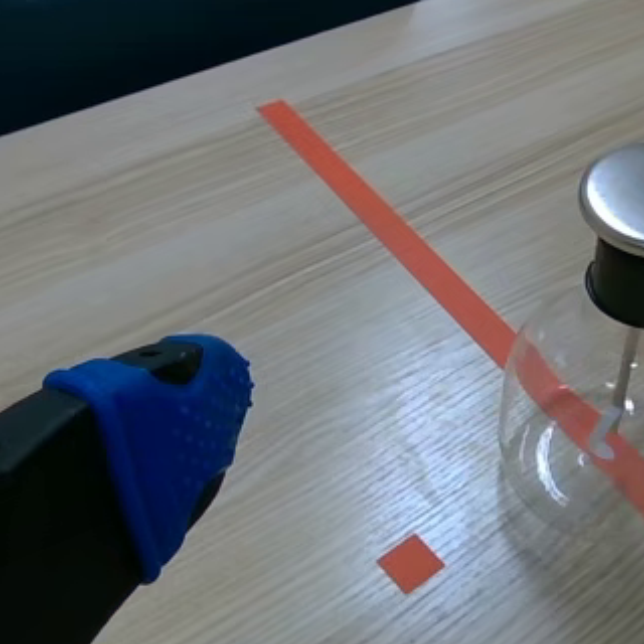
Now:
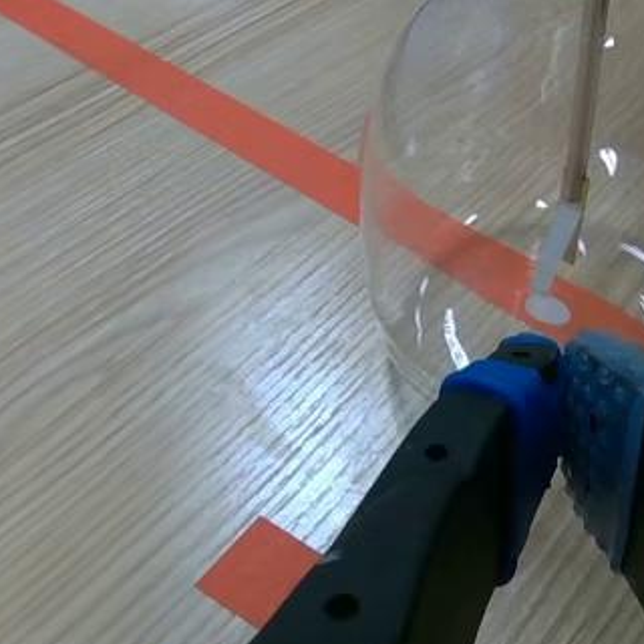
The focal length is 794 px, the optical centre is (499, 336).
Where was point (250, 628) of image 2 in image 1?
[400, 590]
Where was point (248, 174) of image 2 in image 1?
[444, 319]
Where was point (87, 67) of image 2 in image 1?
[361, 222]
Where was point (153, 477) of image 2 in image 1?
[363, 498]
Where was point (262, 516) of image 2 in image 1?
[416, 533]
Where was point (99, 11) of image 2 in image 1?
[373, 177]
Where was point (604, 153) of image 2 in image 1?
[622, 402]
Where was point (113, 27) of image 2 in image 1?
[380, 192]
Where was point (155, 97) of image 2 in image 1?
[398, 252]
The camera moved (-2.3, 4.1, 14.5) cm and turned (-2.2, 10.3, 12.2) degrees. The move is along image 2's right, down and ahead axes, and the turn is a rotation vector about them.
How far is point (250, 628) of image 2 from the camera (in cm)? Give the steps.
In image 1: (400, 590)
Lens distortion: small
Corrected for the turn = (400, 590) rotated by (2.2, -10.3, -12.2) degrees = (308, 595)
Shift in x = 308 - 250 = 58 px
Pixels from centre = 308 - 499 = -191 px
Depth = (focal length · move right - pixels from centre · move ahead) / shift = (794 · (-2.3) - (-191) · 14.5) / 58 = (-1826.2 - (-2769.5)) / 58 = 943.3 / 58 = 16.3 cm
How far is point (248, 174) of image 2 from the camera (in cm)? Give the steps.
In image 1: (444, 319)
Lens distortion: small
Corrected for the turn = (444, 319) rotated by (2.2, -10.3, -12.2) degrees = (292, 316)
Shift in y = 316 - 174 = 142 px
Pixels from centre = 316 - 336 = -20 px
Depth = (focal length · move down - pixels from centre · move ahead) / shift = (794 · 4.1 - (-20) · 14.5) / 142 = (3255.4 - (-290)) / 142 = 3545.4 / 142 = 25.0 cm
